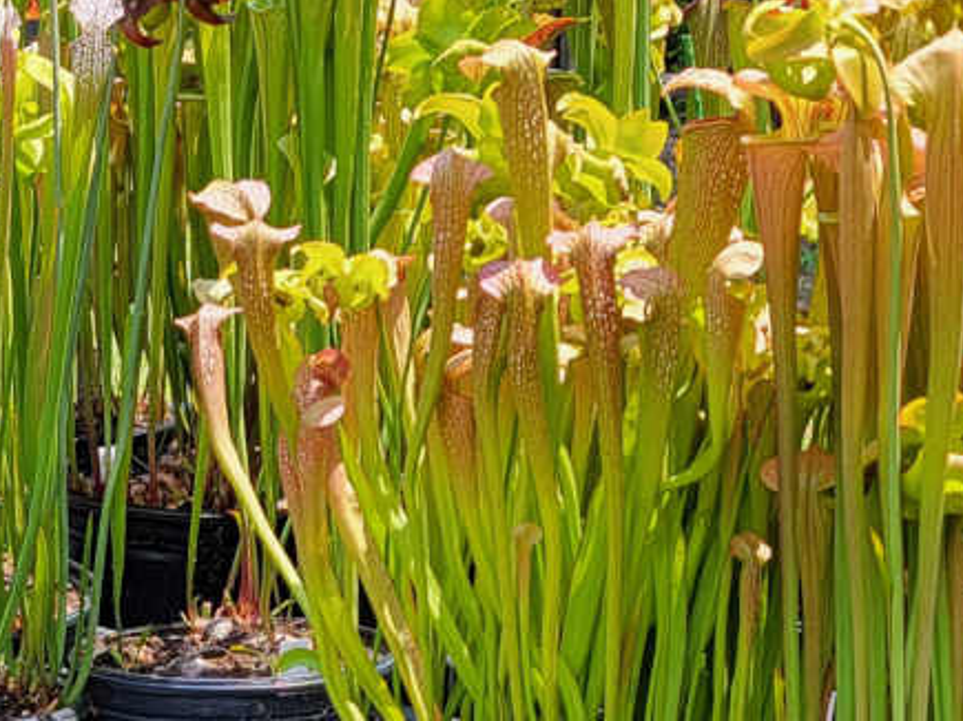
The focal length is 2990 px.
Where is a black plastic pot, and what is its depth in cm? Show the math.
Pixel: (156, 560)
Endpoints: (69, 558), (233, 560)
Apparent size = √((233 − 69)² + (560 − 558)²) = 164 px
Physical size ≈ 17.7 cm
Distance = focal length × physical size / apparent size = 2990 × 17.7 / 164 = 322.7 cm
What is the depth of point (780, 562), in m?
2.640
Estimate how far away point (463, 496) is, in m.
2.658
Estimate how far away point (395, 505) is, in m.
2.694
